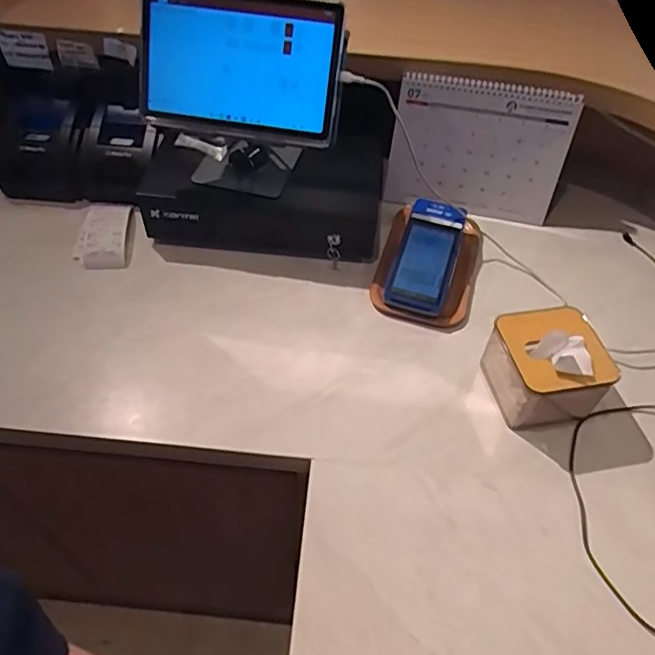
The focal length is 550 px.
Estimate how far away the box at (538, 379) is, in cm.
64.2
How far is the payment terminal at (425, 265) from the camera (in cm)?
78.7
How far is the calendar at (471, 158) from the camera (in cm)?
84.7
